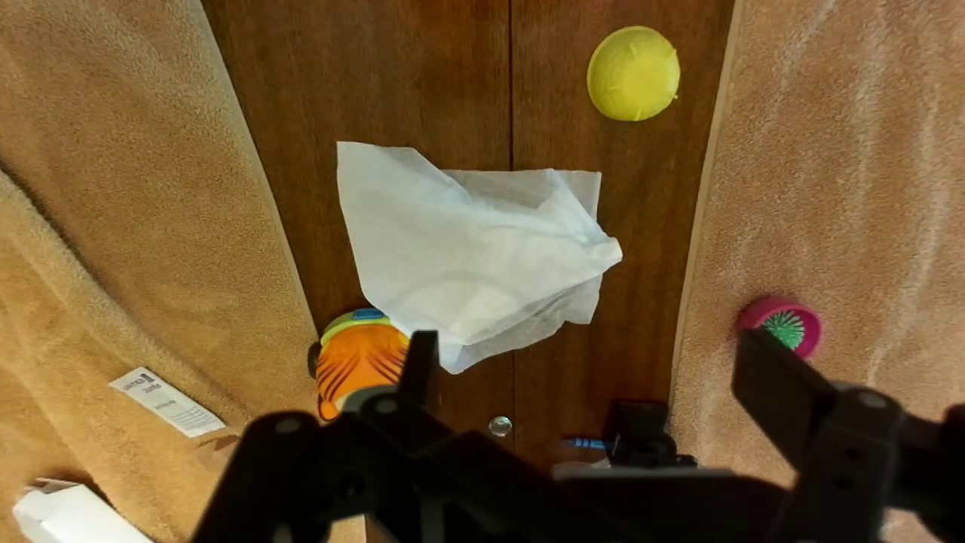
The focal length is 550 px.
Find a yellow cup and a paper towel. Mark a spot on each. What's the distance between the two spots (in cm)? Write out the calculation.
Yellow cup: at (635, 74), depth ≈ 34.1 cm
Paper towel: at (475, 256), depth ≈ 41.4 cm
Gap in the image plane ≈ 14.9 cm
Depth gap = 41.4 - 34.1 = 7.3 cm
Straight-line distance = √(gap in the image plane² + depth gap²) = √(14.9² + 7.3²) = 16.6 cm
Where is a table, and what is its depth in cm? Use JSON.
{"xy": [437, 90], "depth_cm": 37.2}
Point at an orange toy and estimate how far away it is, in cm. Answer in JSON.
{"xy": [363, 354], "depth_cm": 40.1}
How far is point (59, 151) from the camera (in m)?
0.367
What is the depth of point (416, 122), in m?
0.380
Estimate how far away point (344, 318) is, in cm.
42.4
